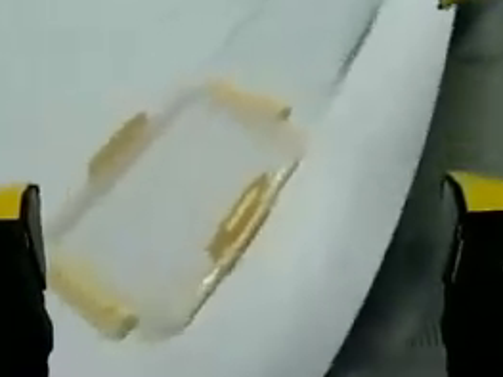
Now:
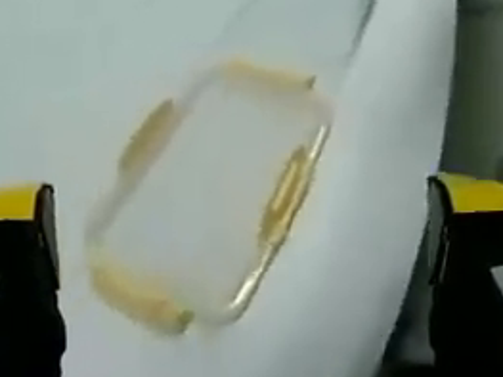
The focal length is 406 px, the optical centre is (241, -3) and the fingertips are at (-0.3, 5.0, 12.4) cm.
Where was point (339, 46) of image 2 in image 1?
[325, 76]
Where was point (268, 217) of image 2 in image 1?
[221, 236]
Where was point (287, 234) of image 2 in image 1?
[241, 255]
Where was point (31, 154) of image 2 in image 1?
[14, 148]
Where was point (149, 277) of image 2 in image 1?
[103, 281]
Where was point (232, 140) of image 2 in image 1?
[202, 159]
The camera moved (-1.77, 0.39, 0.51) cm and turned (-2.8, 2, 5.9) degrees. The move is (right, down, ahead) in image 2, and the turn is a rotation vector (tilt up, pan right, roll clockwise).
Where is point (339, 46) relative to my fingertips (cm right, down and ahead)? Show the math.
In image 1: (325, 76)
Lens distortion: small
Without the rotation = (325, 76) rotated by (2.8, -2, -5.9) degrees = (316, 47)
Shift in x = 316 - 339 = -23 px
Pixels from centre = 316 - 241 = 75 px
Depth = (focal length · move right - pixels from centre · move ahead) / shift = (406 · (-1.77) - 75 · 0.51) / (-23) = (-718.62 - 38.25) / (-23) = -756.87 / (-23) = 32.9 cm
Right of the camera ≈ 8.1 cm
Down from the camera ≈ 4.1 cm
Offset = (right, down, depth) - fingertips = (8.1, 4.1, 32.9) - (-0.3, 5.0, 12.4) = (8.4, -0.9, 20.5) cm
Between the fingers? no
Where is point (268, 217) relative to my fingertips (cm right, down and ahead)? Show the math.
In image 1: (221, 236)
Lens distortion: noticeable, but triangulation still works here
Without the rotation = (221, 236) rotated by (2.8, -2, -5.9) degrees = (231, 212)
Shift in x = 231 - 268 = -37 px
Pixels from centre = 231 - 241 = -10 px
Depth = (focal length · move right - pixels from centre · move ahead) / shift = (406 · (-1.77) - (-10) · 0.51) / (-37) = (-718.62 - (-5.1)) / (-37) = -713.52 / (-37) = 19.3 cm
Right of the camera ≈ 1.4 cm
Down from the camera ≈ 11.7 cm
Offset = (right, down, depth) - fingertips = (1.4, 11.7, 19.3) - (-0.3, 5.0, 12.4) = (1.7, 6.7, 6.9) cm
Between the fingers? no
